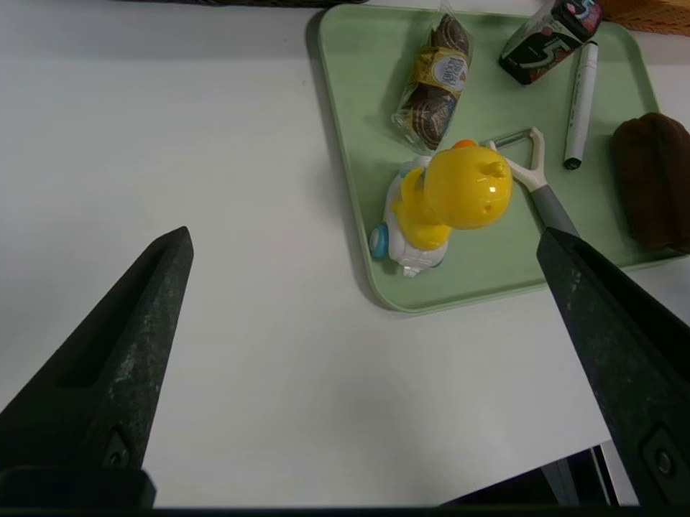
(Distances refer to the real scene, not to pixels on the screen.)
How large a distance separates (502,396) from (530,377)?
0.034m

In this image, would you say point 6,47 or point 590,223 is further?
point 590,223

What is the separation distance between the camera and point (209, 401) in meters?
0.303

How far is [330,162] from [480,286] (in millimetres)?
163

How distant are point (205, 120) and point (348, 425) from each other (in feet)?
0.812

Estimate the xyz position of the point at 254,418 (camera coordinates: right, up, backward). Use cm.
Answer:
(-6.1, -10.8, -31.1)

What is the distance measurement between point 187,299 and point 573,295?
25.9cm

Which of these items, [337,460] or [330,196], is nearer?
[337,460]

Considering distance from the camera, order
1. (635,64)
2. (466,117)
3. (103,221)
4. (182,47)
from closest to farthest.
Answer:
1. (103,221)
2. (182,47)
3. (466,117)
4. (635,64)

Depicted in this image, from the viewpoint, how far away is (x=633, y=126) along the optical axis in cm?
46.0

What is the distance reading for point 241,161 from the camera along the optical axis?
345 millimetres

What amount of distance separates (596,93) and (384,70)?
253 mm

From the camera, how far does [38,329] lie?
0.905ft

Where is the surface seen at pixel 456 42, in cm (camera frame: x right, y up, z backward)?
(9.5, 18.6, -40.1)

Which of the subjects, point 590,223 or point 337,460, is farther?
point 590,223

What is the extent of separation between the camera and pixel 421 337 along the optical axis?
368 mm

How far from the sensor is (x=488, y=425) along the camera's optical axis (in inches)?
14.72

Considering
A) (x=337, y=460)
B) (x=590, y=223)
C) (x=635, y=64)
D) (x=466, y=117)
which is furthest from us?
(x=635, y=64)

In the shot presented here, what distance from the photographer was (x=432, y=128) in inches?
14.94

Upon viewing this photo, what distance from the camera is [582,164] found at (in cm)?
47.2

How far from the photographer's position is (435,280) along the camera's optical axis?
0.381m

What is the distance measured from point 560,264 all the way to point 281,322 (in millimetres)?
240

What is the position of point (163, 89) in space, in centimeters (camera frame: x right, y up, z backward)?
(-13.5, 12.5, -33.5)
